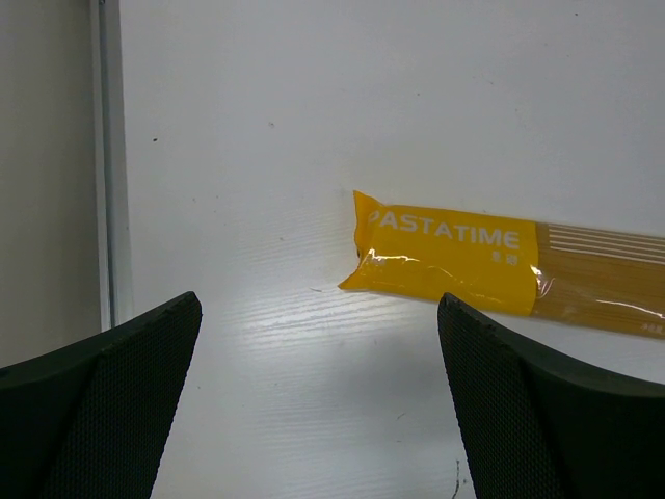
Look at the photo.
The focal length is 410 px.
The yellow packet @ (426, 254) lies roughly 196 millimeters from the fingertips.
